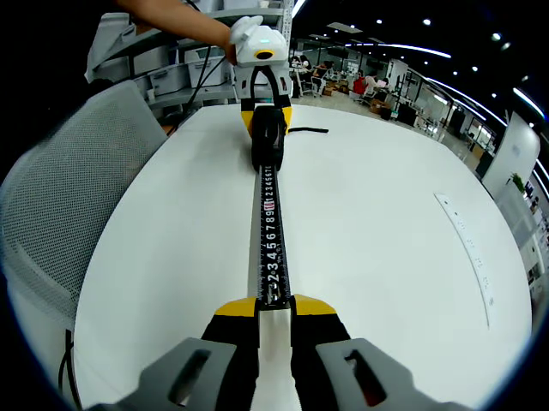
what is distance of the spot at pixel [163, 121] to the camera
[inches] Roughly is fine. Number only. 47
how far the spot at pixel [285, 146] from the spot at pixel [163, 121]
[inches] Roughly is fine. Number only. 59
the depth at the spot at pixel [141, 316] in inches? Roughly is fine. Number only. 4
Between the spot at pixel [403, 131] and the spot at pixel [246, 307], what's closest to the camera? spot at pixel [246, 307]
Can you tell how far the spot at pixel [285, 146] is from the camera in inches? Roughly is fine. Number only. 12
